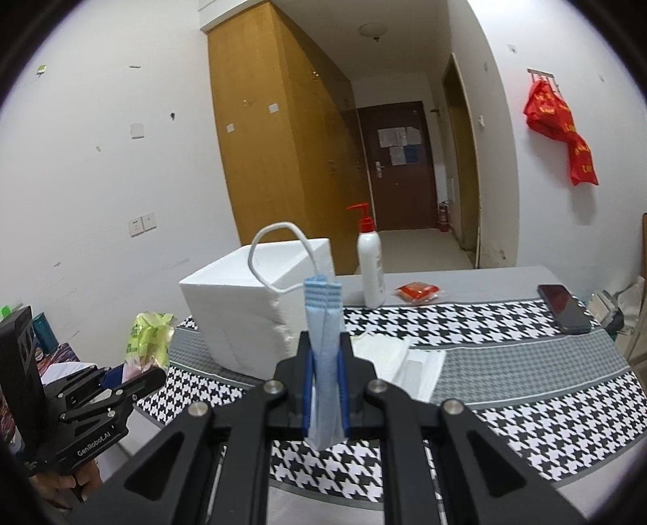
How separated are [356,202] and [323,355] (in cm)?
283.3

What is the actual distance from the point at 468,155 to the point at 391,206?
1.687 metres

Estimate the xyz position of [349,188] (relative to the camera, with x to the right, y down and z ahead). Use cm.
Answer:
(28.0, -92.5, 253.1)

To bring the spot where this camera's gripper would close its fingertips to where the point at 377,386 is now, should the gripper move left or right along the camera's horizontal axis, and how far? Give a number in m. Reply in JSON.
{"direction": "right", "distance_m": 0.017}

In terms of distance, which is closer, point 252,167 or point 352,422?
point 352,422

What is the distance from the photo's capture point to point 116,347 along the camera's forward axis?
0.830 meters

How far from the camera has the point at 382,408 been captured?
7.1cm

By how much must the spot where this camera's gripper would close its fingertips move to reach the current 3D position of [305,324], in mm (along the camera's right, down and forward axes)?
(-25, 28, 190)

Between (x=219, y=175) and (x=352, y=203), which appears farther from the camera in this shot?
(x=352, y=203)

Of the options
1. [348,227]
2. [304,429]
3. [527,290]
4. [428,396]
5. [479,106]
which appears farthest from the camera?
[348,227]

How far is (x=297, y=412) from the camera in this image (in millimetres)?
69

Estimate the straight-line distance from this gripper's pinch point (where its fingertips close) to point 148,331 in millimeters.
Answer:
158

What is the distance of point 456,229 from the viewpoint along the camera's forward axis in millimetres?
2876

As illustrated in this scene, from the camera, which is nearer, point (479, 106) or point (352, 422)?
point (352, 422)

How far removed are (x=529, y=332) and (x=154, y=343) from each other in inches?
19.69

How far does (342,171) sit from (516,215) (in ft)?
5.523

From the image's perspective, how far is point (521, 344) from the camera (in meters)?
0.277

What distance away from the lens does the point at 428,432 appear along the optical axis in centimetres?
6.3

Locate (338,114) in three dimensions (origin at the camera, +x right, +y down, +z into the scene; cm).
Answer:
(16.2, -175.6, 229.4)

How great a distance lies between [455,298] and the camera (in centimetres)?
44.3

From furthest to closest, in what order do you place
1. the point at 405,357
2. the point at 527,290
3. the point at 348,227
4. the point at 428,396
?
the point at 348,227 → the point at 527,290 → the point at 405,357 → the point at 428,396

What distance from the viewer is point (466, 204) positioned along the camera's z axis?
2.375 meters

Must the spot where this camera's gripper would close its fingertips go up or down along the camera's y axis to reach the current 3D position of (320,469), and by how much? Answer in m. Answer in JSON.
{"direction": "down", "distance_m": 0.164}

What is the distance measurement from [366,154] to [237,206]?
2629 millimetres

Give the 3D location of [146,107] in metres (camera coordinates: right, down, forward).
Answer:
(-1.004, -0.947, 0.879)

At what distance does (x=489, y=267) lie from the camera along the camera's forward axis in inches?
64.91

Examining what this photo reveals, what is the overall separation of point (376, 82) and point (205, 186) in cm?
325.6
